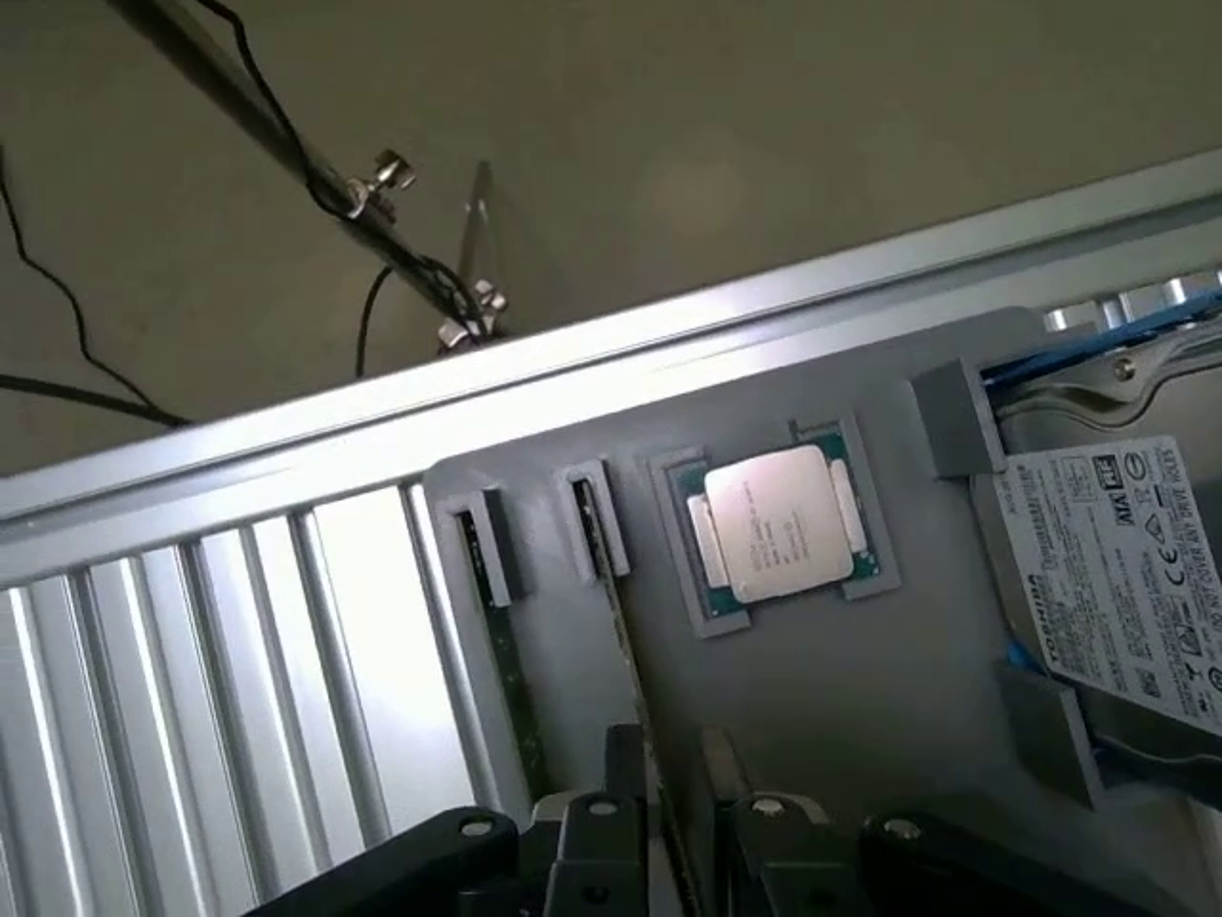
[request] Point to the hard drive.
[reply] (1129, 575)
[request] Before I pick it up, is the processor chip wider than 0.02 meters? (yes/no)
[reply] Yes
[request] Where in the image do you see any ram, and how far from the camera (in m)?
[reply] (621, 631), 0.219 meters
